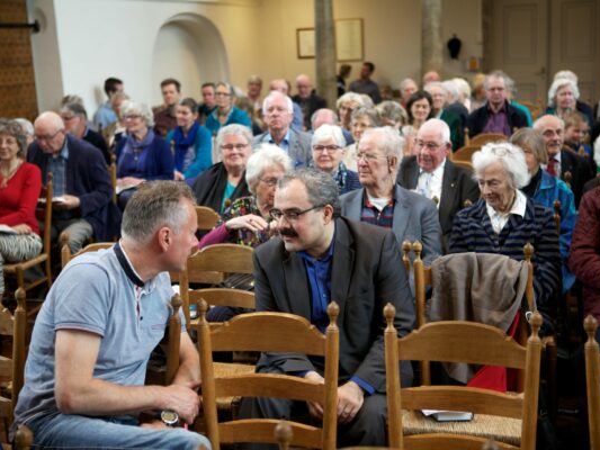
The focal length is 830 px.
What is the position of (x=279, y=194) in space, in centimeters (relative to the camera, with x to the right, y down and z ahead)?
(-7, -11, 298)

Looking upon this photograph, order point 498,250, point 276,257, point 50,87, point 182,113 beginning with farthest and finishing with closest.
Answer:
point 50,87
point 182,113
point 498,250
point 276,257

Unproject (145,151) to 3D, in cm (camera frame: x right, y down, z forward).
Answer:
(-122, -58, 652)

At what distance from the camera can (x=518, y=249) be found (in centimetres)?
365

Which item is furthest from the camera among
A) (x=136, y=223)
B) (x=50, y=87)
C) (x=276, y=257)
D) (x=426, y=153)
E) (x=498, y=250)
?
(x=50, y=87)

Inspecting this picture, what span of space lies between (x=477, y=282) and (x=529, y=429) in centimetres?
85

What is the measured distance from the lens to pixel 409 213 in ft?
12.9

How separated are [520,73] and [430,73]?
4228mm

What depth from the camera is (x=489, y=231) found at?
372 cm

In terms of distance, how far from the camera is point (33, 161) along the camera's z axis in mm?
5915

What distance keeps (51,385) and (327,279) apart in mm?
1074

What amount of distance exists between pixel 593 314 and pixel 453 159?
239cm

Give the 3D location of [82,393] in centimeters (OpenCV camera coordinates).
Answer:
(-59, 46, 225)

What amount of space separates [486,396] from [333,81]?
10.3 metres

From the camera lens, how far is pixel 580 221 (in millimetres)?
3810

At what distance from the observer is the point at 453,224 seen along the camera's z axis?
4.16 m

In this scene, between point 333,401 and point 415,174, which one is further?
point 415,174

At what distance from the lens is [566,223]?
4.30 m

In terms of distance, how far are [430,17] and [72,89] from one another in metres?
5.20

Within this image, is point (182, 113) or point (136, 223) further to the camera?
point (182, 113)

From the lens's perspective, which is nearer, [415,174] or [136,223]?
[136,223]

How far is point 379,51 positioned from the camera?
46.2ft

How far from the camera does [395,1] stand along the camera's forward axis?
1388 cm
